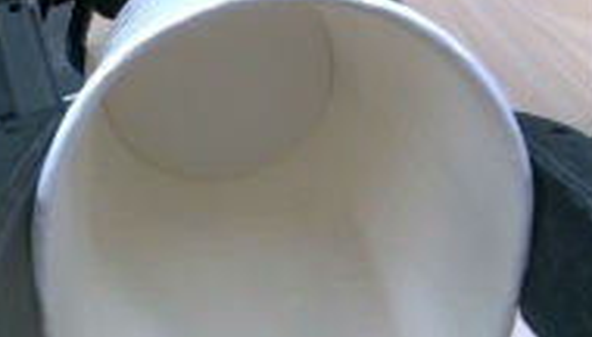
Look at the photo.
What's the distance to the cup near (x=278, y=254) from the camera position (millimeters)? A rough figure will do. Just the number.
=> 133
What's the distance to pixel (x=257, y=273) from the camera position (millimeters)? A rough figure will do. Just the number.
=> 128
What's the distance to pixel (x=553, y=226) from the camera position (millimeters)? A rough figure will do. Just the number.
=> 83
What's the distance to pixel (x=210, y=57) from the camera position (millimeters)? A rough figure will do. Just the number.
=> 145
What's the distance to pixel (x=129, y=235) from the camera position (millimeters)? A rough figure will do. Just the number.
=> 125
